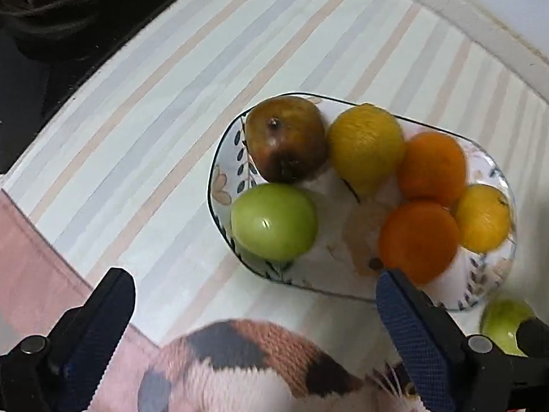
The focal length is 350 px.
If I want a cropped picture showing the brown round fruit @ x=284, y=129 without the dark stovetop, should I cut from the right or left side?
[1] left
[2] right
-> 1
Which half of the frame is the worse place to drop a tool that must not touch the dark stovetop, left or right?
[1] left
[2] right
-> 1
